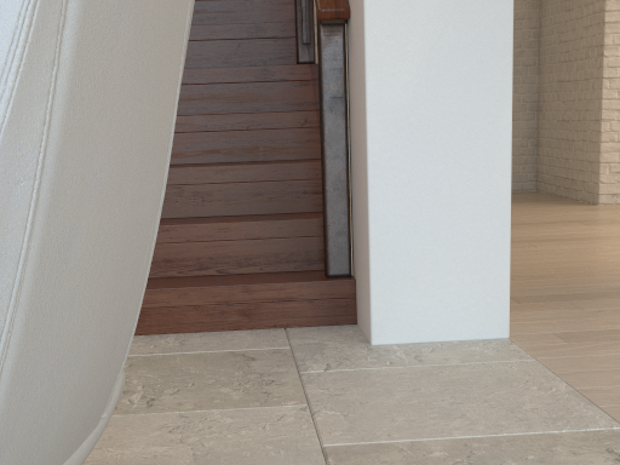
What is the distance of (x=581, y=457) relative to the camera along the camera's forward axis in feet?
7.13

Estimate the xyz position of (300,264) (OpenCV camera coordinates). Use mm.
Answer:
(-34, 121, 3900)

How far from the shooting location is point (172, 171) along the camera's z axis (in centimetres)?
408

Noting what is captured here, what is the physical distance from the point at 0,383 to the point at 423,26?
238 cm

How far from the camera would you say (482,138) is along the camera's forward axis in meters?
3.30

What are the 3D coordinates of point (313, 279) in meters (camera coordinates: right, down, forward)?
(0.01, 0.17, 3.71)

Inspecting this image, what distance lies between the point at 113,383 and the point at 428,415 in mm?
1217

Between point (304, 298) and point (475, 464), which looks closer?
point (475, 464)

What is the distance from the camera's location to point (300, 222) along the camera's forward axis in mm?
3885

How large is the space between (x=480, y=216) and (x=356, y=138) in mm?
490

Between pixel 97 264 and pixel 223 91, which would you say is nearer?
pixel 97 264

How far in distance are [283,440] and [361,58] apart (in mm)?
1394

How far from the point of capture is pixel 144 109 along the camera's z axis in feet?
4.18

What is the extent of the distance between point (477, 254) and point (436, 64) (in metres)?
0.59

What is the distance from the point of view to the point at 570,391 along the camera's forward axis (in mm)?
2696

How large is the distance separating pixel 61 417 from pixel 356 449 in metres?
1.11

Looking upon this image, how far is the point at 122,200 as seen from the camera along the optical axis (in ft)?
4.16

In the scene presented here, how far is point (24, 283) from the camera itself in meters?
1.09

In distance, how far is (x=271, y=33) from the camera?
4797 mm

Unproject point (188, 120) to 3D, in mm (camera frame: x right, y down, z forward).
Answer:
(-484, -435, 4310)

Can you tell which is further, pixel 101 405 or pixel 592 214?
pixel 592 214

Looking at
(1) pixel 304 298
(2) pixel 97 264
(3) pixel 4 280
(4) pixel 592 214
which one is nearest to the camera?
(3) pixel 4 280

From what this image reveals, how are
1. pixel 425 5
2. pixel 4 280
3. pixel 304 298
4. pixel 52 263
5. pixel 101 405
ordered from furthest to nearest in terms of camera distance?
pixel 304 298, pixel 425 5, pixel 101 405, pixel 52 263, pixel 4 280
